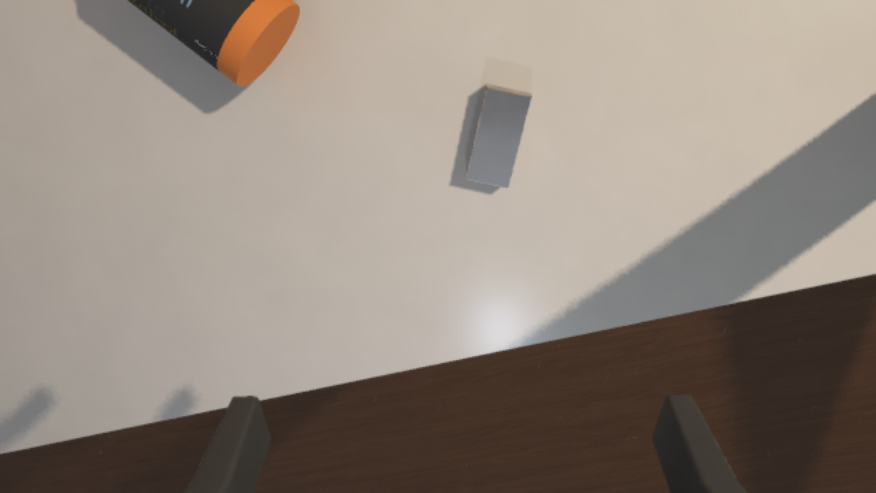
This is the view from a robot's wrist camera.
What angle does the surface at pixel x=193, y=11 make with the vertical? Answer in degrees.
86

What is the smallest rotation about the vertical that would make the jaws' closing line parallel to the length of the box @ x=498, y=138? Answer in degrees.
78

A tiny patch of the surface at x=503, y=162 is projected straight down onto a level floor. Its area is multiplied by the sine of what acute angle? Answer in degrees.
90

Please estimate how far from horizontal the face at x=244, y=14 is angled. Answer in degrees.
27

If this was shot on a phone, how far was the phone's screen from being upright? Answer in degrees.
66

